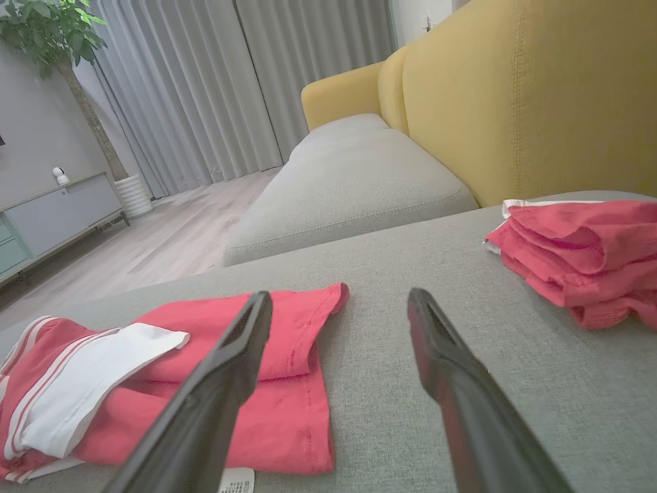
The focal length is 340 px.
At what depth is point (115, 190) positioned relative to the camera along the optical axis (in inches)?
123.63

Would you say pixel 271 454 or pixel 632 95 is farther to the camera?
pixel 632 95

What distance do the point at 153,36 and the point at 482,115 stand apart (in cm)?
398.9

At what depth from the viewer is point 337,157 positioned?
1.139 m

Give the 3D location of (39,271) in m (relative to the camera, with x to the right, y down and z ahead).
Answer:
(-2.193, 0.188, 2.522)

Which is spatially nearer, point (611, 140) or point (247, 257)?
point (611, 140)

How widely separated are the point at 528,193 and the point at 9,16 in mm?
3769

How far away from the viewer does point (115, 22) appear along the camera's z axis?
345.0 centimetres

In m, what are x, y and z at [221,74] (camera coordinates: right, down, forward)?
(-1.117, -1.782, 3.648)

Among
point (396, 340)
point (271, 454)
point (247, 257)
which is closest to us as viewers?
point (271, 454)

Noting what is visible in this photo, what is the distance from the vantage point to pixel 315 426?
19.5 centimetres

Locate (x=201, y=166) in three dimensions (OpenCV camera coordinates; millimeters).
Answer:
(-1491, -938, 4054)

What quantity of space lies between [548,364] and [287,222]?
1.918 feet

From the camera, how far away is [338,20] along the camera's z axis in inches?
134.78

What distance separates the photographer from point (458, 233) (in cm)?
40.7

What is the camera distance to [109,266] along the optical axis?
6.868 feet

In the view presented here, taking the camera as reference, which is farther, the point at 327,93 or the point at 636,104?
the point at 327,93

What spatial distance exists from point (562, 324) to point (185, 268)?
1.711m

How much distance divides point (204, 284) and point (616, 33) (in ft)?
2.216

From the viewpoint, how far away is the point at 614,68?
0.483 m

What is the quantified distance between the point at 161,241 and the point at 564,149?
7.627 ft

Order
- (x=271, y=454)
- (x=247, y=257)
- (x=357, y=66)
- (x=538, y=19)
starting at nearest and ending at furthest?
(x=271, y=454), (x=538, y=19), (x=247, y=257), (x=357, y=66)

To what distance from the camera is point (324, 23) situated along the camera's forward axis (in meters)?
3.437
